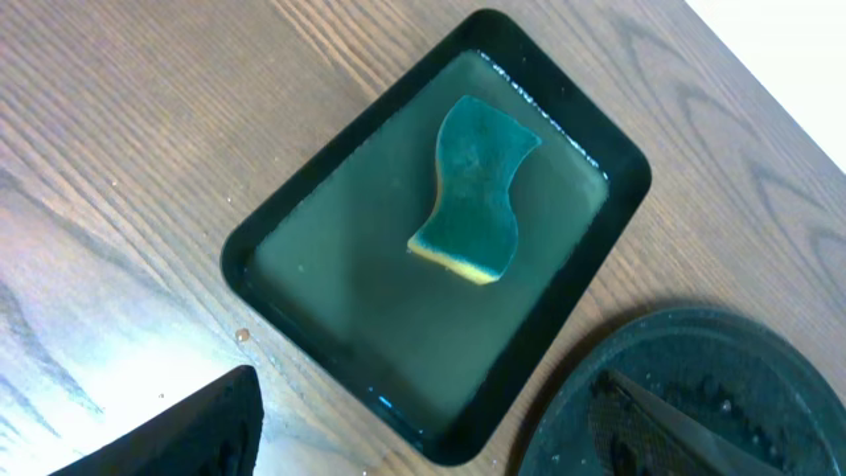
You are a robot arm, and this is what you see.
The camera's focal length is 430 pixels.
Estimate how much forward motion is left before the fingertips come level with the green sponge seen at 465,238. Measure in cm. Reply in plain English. The axial distance from the jaws to the green sponge seen at 465,238 is 18.0 centimeters.
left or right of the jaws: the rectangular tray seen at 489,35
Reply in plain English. Relative to the gripper, the rectangular tray seen at 489,35 is on the right.
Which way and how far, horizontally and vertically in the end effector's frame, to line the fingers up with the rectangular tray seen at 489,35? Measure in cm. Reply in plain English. The alignment correction needed for the rectangular tray seen at 489,35 in the gripper's own frame is 4.8 centimeters to the right and 6.8 centimeters up.
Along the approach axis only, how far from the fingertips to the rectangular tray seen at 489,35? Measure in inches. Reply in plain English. The forward distance from the fingertips along the gripper's pointing direction to the rectangular tray seen at 489,35 is 11.5 inches.
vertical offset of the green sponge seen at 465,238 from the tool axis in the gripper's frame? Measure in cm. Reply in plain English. The up/down offset of the green sponge seen at 465,238 from the tool axis, in the gripper's own frame, is 5.0 centimeters down.
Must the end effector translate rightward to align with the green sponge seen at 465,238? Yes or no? yes
